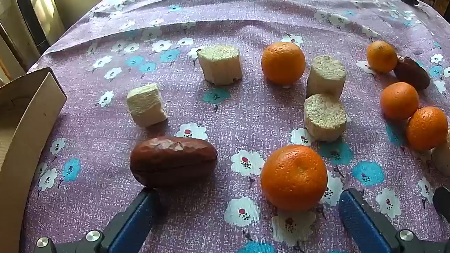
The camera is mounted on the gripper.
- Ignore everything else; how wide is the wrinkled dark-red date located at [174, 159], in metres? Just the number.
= 0.027
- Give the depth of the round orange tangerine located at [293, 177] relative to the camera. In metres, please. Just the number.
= 0.093
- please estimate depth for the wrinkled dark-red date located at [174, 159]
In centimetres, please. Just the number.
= 10.1
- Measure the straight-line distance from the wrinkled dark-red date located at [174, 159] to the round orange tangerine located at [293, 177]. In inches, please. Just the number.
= 2.3
